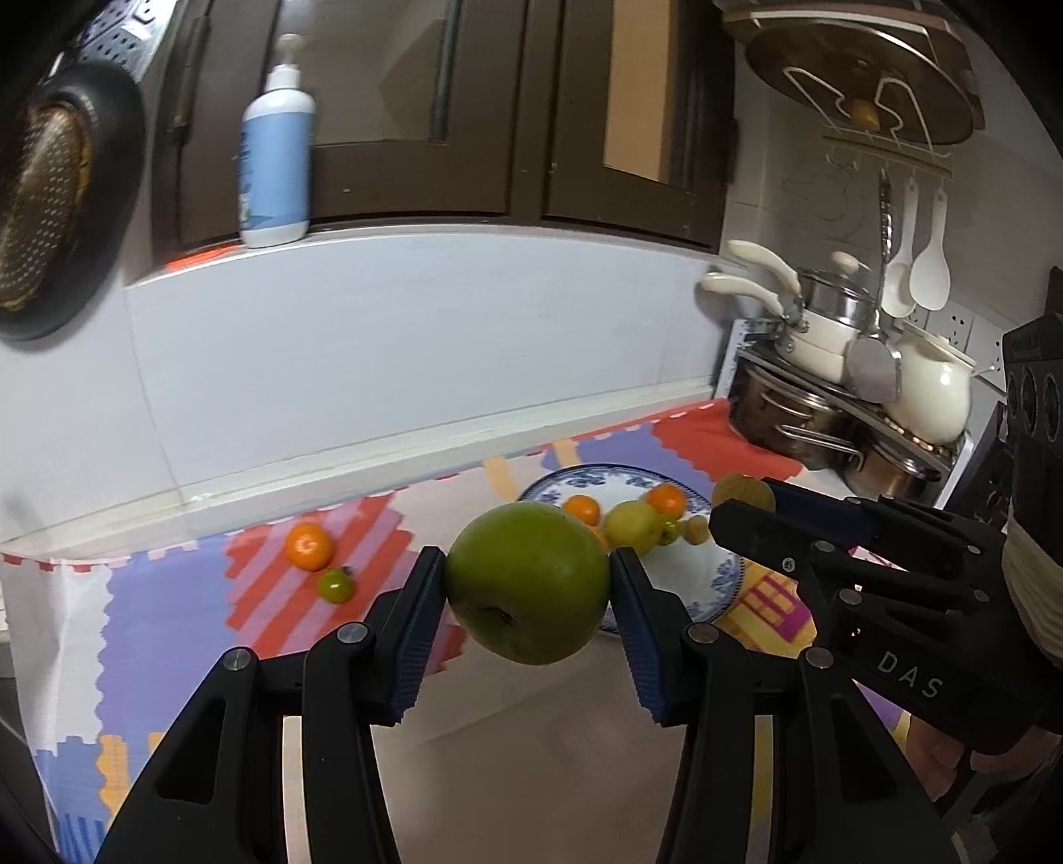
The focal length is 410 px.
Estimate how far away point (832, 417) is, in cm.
45.1
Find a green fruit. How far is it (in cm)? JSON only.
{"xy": [525, 568], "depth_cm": 9.5}
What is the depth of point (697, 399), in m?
0.592
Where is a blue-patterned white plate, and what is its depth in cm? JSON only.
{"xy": [703, 574], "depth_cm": 32.4}
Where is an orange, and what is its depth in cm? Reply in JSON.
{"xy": [307, 544], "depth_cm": 28.7}
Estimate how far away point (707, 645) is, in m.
0.068
